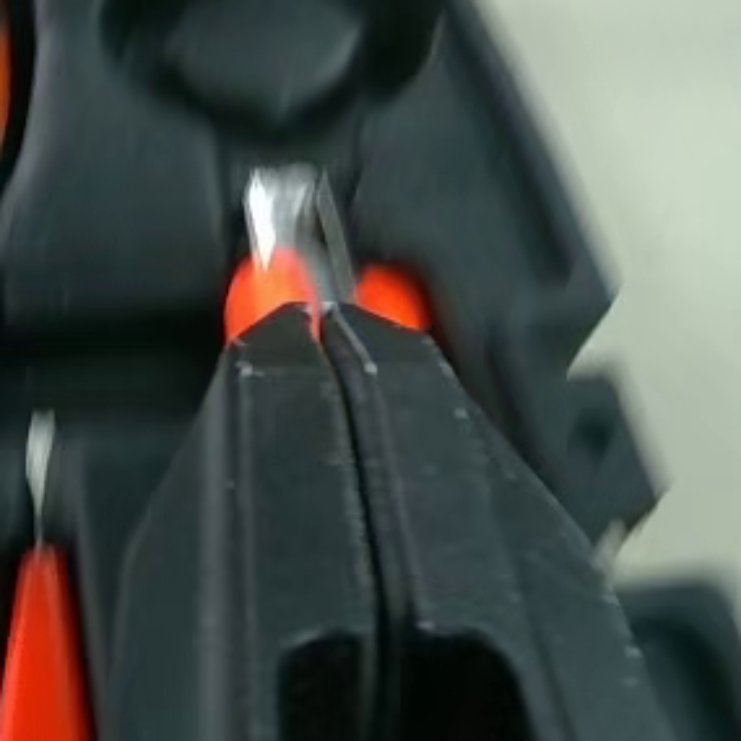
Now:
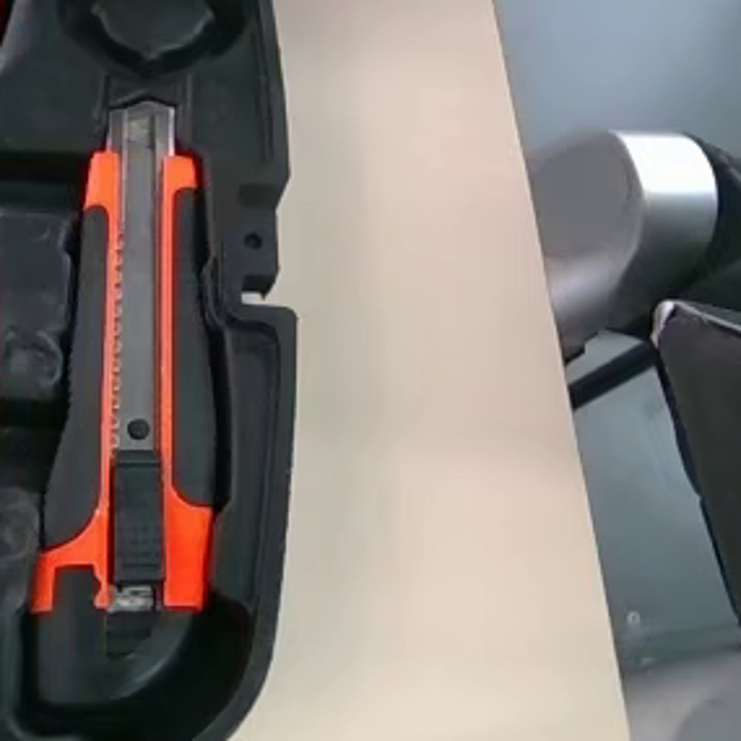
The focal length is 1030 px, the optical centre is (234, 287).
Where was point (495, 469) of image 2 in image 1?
out of view
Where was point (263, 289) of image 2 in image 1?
[613, 520]
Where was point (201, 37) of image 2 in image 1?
[354, 68]
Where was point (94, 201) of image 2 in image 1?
hidden
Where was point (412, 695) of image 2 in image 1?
out of view
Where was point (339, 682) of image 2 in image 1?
out of view
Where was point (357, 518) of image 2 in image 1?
out of view
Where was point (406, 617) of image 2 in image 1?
out of view
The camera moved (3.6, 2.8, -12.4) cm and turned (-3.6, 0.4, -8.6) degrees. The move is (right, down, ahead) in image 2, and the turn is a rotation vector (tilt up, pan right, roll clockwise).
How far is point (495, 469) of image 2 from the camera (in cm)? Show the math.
Match in image 1: out of view, so can't triangulate
Estimated depth: about 25.7 cm
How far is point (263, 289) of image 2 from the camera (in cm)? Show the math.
Match in image 1: (613, 520)
Lens distortion: small
Corrected for the turn = (613, 520) rotated by (3.6, -0.4, 8.6) degrees = (566, 505)
Disparity in x = 566 - 263 = 303 px
Pixels from centre = 566 - 234 = 332 px
Depth = (focal length * move right - pixels from centre * move ahead) / disparity = (1030 * 3.6 - 332 * (-12.4)) / 303 = (3708 - (-4116.8)) / 303 = 7824.8 / 303 = 25.8 cm
